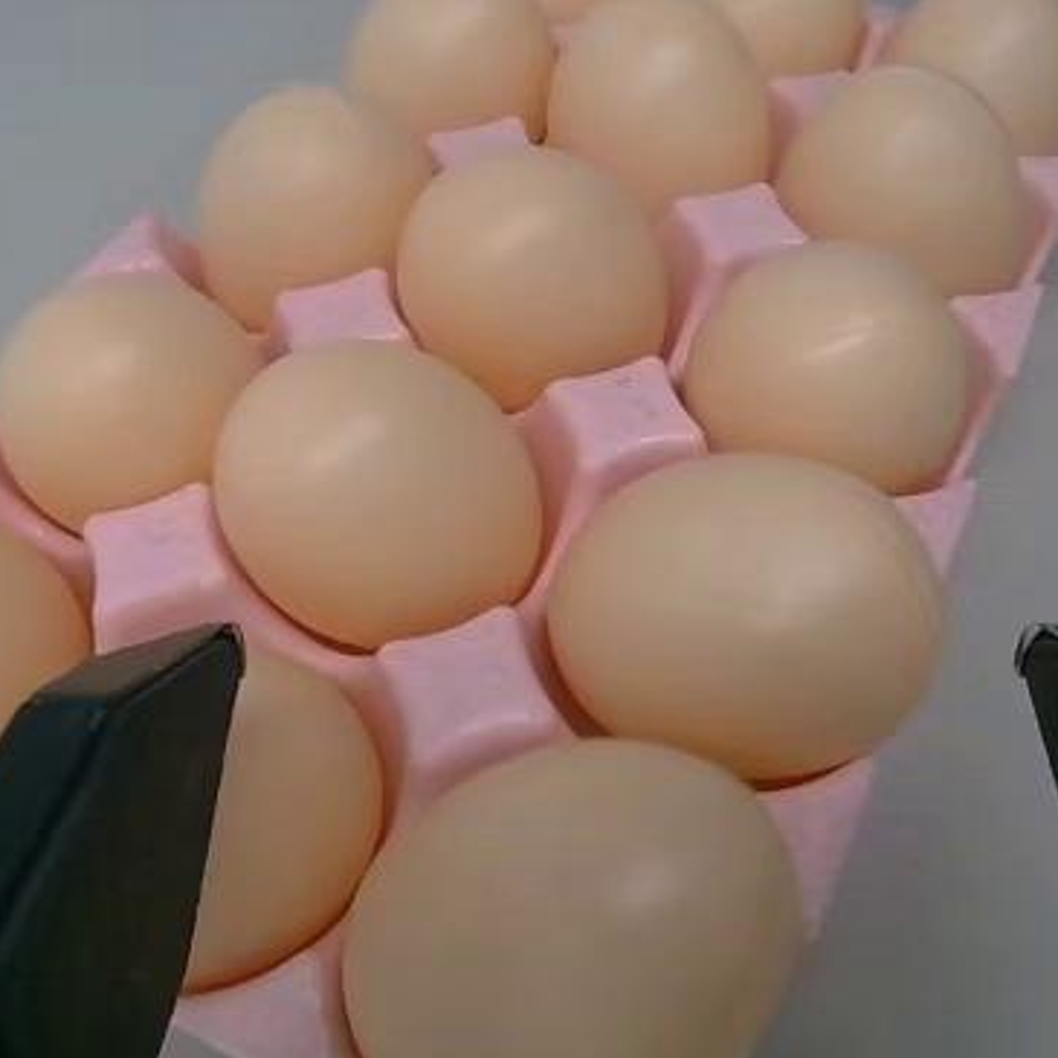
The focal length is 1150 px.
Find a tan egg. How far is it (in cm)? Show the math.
Position in the image: (572, 937)
Edge pixels: (359, 1050), (779, 840)
Apparent span = sqrt((779 - 359)^2 + (1050 - 840)^2) = 470 px
Actual span ≈ 4.4 cm
Depth = focal length * actual span / apparent span = 1150 * 4.4 / 470 = 10.8 cm
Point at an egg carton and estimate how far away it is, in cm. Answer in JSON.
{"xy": [456, 700], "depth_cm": 12.8}
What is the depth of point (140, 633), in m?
0.137
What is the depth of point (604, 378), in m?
0.154
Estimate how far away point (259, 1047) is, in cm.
10.8
